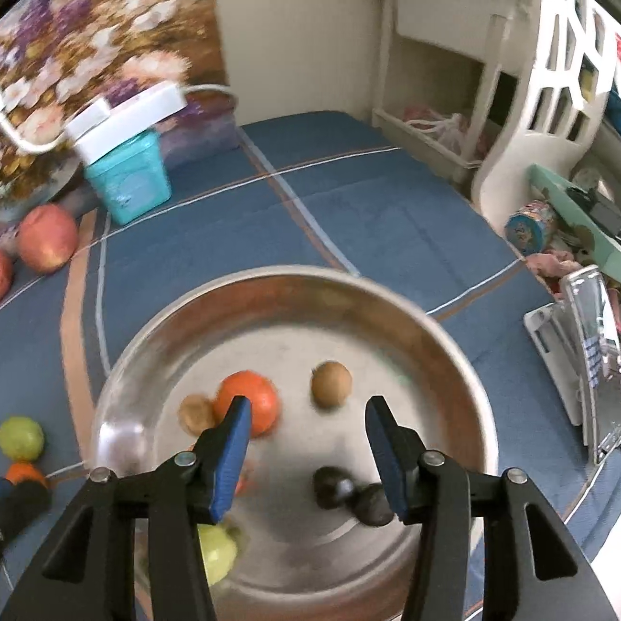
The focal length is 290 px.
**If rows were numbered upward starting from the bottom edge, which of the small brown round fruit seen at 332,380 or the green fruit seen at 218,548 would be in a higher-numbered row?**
the small brown round fruit

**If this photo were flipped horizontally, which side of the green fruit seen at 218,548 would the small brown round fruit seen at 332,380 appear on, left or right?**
left

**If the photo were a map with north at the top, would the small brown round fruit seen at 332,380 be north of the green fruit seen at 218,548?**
yes

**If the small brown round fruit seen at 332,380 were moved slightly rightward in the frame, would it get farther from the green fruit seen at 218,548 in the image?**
yes

